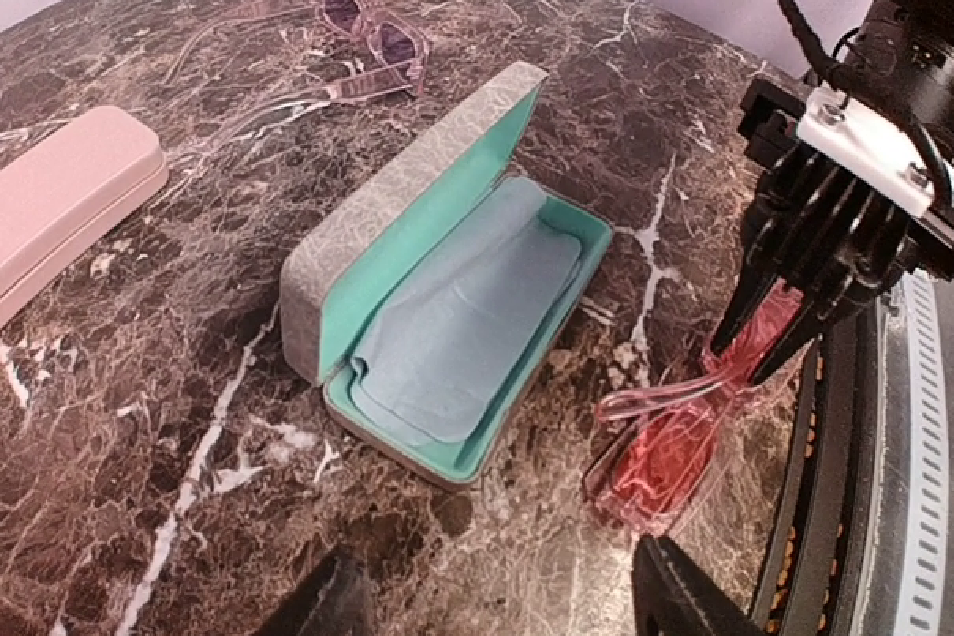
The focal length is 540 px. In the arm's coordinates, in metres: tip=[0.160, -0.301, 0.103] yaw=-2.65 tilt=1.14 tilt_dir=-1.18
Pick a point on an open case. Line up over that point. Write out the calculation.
Open case: at (458, 313)
Spot straight below the gripper: (445, 611)
Offset right in the image: about 0.000 m
Offset up in the image: about 0.123 m
Image right, in the arm's axes = (cos(yaw), sin(yaw)) = (cos(-2.65), sin(-2.65)) = (-0.882, -0.472)
Image up, in the arm's axes = (-sin(yaw), cos(yaw)) = (0.472, -0.882)
Move = offset right * image right + offset up * image up = 0.000 * (-0.882, -0.472) + 0.123 * (0.472, -0.882) = (0.058, -0.108) m
Target = tip + move = (0.160, -0.301) + (0.058, -0.108) = (0.218, -0.409) m
Length of the move = sqrt(0.058^2 + (-0.108)^2) = 0.123 m
Lined up before the move (within 0.02 m)? 0.123 >= 0.02, so no
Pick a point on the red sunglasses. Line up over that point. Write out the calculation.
Red sunglasses: at (675, 455)
Spot straight below the gripper: (445, 611)
Offset right in the image: about 0.097 m
Offset up in the image: about 0.065 m
Image right, in the arm's axes = (cos(yaw), sin(yaw)) = (cos(-2.65), sin(-2.65)) = (-0.882, -0.472)
Image up, in the arm's axes = (-sin(yaw), cos(yaw)) = (0.472, -0.882)
Move = offset right * image right + offset up * image up = 0.097 * (-0.882, -0.472) + 0.065 * (0.472, -0.882) = (-0.055, -0.103) m
Target = tip + move = (0.160, -0.301) + (-0.055, -0.103) = (0.105, -0.404) m
Length of the move = sqrt((-0.055)^2 + (-0.103)^2) = 0.117 m
Lined up before the move (within 0.02 m)? 0.117 >= 0.02, so no
